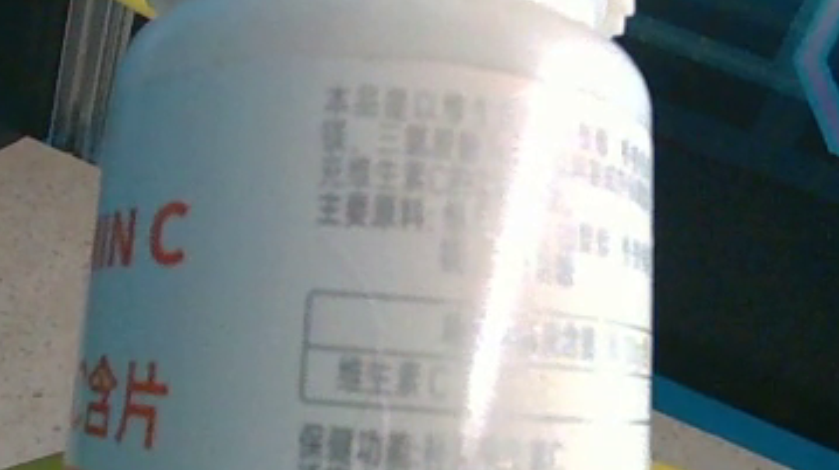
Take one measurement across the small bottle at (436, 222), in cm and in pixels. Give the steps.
Real span ≈ 3.8 cm
Edge pixels: (100, 215), (651, 227)
Span in the image = √((651 - 100)² + (227 - 215)²) = 551 px
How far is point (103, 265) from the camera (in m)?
0.061
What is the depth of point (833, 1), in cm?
57.1
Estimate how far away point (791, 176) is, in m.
0.612
